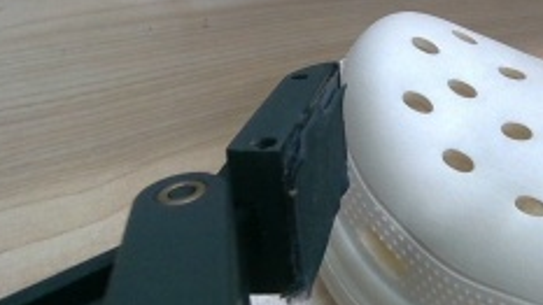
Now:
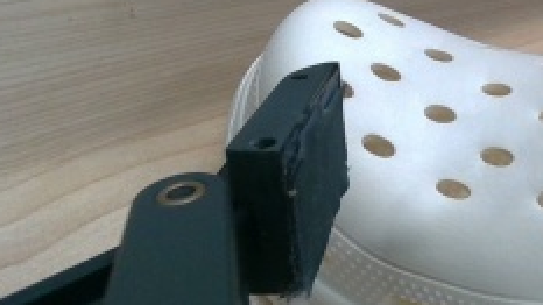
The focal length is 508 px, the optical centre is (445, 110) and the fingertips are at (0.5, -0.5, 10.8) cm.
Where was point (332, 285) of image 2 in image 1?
[406, 296]
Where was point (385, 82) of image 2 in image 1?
[462, 98]
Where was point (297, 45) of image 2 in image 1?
[377, 60]
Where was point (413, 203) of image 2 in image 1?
[491, 218]
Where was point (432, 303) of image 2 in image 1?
out of view
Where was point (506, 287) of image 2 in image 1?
out of view
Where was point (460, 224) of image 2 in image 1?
[534, 239]
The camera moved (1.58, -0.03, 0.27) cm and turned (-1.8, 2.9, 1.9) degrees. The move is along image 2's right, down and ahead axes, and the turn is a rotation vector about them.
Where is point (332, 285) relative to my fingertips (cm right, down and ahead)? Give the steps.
In image 1: (406, 296)
Lens distortion: small
With the camera's turn undone = (406, 296) rotated by (1.8, -2.9, -1.9) degrees = (386, 281)
Shift in x = 386 - 332 = 54 px
Pixels from centre = 386 - 445 = -59 px
Depth = (focal length · move right - pixels from centre · move ahead) / shift = (508 · 1.58 - (-59) · 0.27) / 54 = (802.64 - (-15.93)) / 54 = 818.57 / 54 = 15.2 cm
Right of the camera = (x - centre x) · depth / focal length = (332 - 445) · 15.2 / 508 = -3.4 cm
Down from the camera = (y - centre y) · depth / focal length = (285 - 110) · 15.2 / 508 = 5.2 cm
Offset = (right, down, depth) - fingertips = (-3.4, 5.2, 15.2) - (0.5, -0.5, 10.8) = (-3.9, 5.7, 4.4) cm
Between the fingers? no
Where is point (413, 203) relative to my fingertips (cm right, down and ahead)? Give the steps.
In image 1: (491, 218)
Lens distortion: small
With the camera's turn undone = (491, 218) rotated by (1.8, -2.9, -1.9) degrees = (468, 200)
Shift in x = 468 - 413 = 55 px
Pixels from centre = 468 - 445 = 23 px
Depth = (focal length · move right - pixels from centre · move ahead) / shift = (508 · 1.58 - 23 · 0.27) / 55 = (802.64 - 6.21) / 55 = 796.43 / 55 = 14.5 cm
Right of the camera = (x - centre x) · depth / focal length = (413 - 445) · 14.5 / 508 = -0.9 cm
Down from the camera = (y - centre y) · depth / focal length = (203 - 110) · 14.5 / 508 = 2.7 cm
Offset = (right, down, depth) - fingertips = (-0.9, 2.7, 14.5) - (0.5, -0.5, 10.8) = (-1.4, 3.2, 3.7) cm
Between the fingers? no
